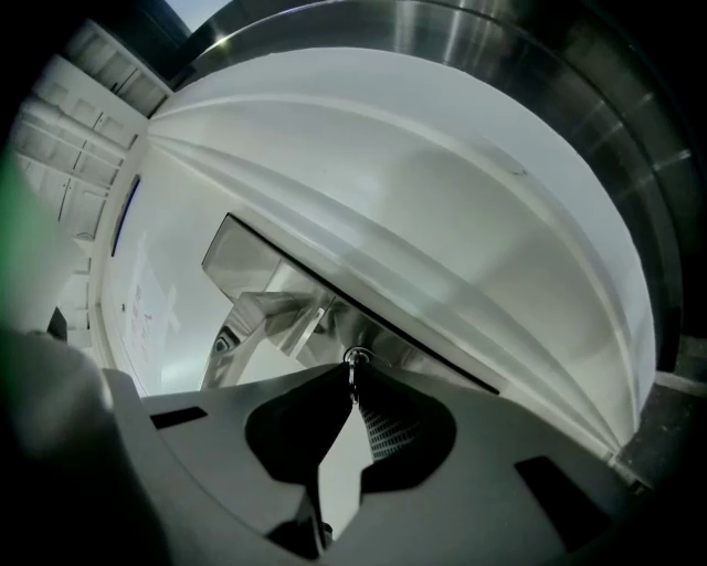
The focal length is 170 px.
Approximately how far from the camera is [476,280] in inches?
3.41

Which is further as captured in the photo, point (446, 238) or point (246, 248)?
point (246, 248)

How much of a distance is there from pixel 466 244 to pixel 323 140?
11.6 cm

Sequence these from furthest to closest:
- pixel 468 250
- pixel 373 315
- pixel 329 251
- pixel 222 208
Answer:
pixel 222 208 → pixel 373 315 → pixel 329 251 → pixel 468 250

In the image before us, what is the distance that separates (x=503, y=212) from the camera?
2.89 inches

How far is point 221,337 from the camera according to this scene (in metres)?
0.071

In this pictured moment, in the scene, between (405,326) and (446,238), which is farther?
(405,326)

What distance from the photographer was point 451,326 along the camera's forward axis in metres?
0.095

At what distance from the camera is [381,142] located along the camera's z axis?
85mm

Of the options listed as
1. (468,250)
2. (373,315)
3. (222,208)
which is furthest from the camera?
(222,208)

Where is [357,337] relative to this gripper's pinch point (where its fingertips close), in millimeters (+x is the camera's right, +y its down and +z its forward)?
(8, -12, 14)

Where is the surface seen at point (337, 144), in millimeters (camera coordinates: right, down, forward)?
(-13, -92, 92)

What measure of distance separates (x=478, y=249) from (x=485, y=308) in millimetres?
37

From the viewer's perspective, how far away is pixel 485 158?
0.235ft

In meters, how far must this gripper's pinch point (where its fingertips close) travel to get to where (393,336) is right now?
0.039

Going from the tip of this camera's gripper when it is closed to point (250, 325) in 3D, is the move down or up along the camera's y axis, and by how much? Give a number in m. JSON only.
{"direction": "up", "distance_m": 0.031}

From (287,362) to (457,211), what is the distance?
17.7cm

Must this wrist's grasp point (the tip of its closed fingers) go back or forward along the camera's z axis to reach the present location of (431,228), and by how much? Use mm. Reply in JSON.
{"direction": "back", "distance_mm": 18}

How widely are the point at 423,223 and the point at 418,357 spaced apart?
0.316 ft

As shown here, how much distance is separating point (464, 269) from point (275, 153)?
16.0 cm

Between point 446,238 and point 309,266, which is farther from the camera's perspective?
point 309,266

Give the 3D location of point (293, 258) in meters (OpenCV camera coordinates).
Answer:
(-0.056, -0.021, 0.141)

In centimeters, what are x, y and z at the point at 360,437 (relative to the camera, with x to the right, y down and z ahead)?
(0.4, 15.2, 12.7)

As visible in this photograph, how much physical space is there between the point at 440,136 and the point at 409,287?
97 millimetres

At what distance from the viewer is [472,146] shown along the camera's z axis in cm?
7.3

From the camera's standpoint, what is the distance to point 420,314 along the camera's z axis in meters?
0.099

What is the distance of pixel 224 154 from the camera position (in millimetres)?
118
